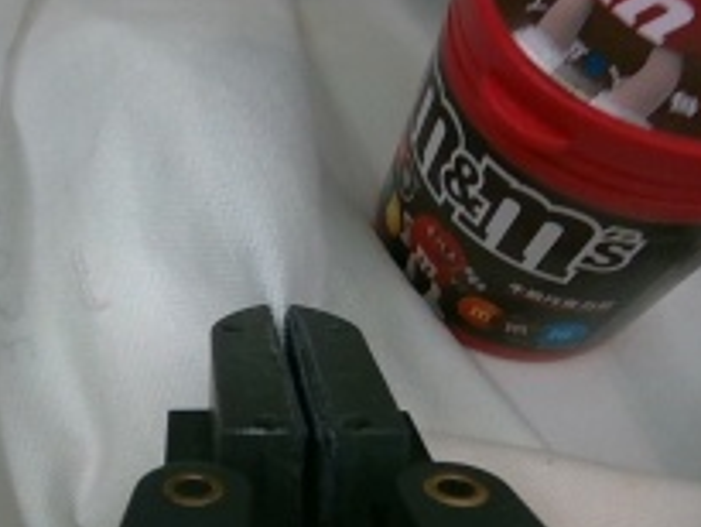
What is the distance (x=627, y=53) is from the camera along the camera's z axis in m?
0.12

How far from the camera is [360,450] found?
77 millimetres

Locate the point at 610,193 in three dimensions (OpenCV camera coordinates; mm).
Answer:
(38, -10, 121)

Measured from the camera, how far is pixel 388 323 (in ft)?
0.53

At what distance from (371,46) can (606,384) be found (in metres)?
0.11

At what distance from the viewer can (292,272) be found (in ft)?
0.37

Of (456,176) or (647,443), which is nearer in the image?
(456,176)

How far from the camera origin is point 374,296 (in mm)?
163

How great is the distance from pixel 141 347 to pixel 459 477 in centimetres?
6.0

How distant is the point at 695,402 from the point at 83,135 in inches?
5.59

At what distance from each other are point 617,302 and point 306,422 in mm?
87

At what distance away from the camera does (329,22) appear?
213 millimetres

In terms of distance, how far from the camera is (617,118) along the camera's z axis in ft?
0.37

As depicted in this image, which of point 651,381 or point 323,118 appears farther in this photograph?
point 323,118

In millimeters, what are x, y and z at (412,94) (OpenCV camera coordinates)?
(15, -44, 207)

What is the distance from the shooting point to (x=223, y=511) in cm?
6.5

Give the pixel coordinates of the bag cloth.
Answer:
(56,169)

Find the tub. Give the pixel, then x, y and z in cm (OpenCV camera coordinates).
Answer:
(634, 100), at (3.8, -2.2, 11.3)

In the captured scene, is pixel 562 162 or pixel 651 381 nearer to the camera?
pixel 562 162
